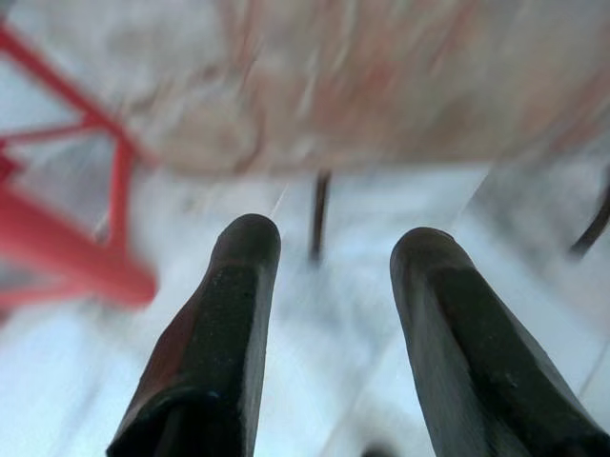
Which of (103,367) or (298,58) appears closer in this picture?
(298,58)

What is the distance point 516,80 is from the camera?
368mm

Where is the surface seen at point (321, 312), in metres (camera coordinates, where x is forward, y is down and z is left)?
(0.681, 0.153, -0.030)

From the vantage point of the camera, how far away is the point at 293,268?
0.712 metres

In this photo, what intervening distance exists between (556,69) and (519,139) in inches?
4.46

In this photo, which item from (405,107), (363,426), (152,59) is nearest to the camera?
(152,59)

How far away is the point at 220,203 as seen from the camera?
2.553 ft

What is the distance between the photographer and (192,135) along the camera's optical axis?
0.438 metres

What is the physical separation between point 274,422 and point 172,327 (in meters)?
0.636

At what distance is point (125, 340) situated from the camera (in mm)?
686

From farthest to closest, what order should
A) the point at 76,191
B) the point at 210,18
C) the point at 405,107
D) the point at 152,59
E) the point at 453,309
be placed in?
the point at 76,191, the point at 405,107, the point at 152,59, the point at 210,18, the point at 453,309

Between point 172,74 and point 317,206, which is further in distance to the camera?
point 317,206

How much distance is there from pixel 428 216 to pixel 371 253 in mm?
135

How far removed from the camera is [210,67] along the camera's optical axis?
1.128 feet

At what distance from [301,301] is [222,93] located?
1.370ft

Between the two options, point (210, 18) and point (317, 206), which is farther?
point (317, 206)

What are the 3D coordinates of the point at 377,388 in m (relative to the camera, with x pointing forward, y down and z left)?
(0.627, 0.267, -0.121)

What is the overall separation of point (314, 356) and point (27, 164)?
0.749 m

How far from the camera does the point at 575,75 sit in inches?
14.40

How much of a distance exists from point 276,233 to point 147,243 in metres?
0.732

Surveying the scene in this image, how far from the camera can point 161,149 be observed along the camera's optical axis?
0.462m

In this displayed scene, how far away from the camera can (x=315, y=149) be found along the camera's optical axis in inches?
18.39

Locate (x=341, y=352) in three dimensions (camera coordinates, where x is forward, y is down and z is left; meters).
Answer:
(0.654, 0.216, -0.064)
